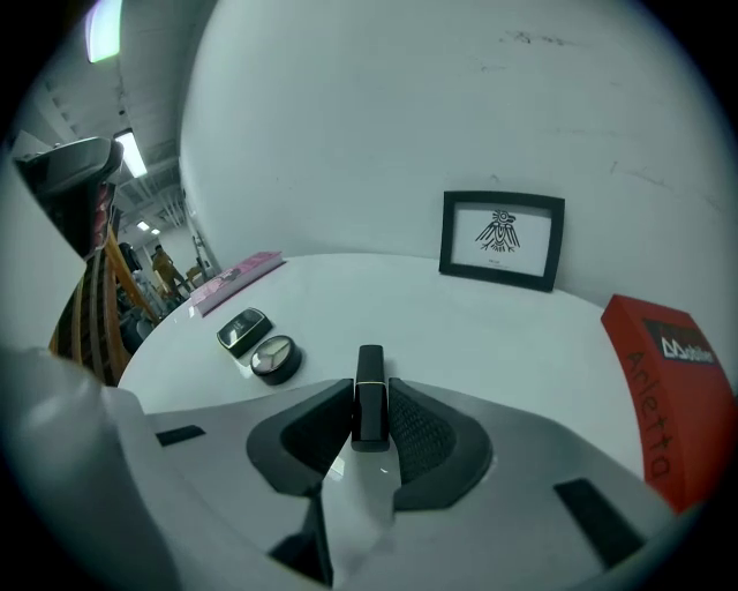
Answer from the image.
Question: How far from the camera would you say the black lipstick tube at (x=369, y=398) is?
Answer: Roughly 4.2 in

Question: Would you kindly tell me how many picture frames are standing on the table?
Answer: There is one picture frame standing on the table.

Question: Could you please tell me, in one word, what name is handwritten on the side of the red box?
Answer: Arletta

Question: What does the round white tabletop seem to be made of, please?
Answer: It seems to be made of a smooth, glossy material, perhaps plastic or laminate.

